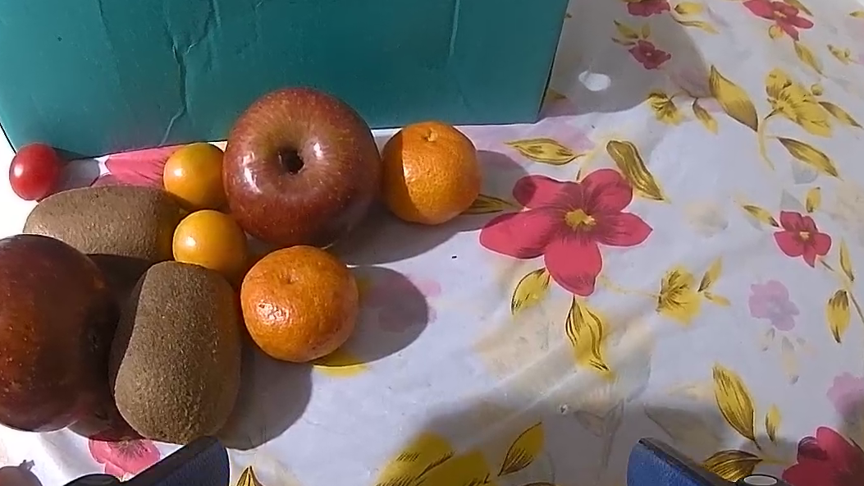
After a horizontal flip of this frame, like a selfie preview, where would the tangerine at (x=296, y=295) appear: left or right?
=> right
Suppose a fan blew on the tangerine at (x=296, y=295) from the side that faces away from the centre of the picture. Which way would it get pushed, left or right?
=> right
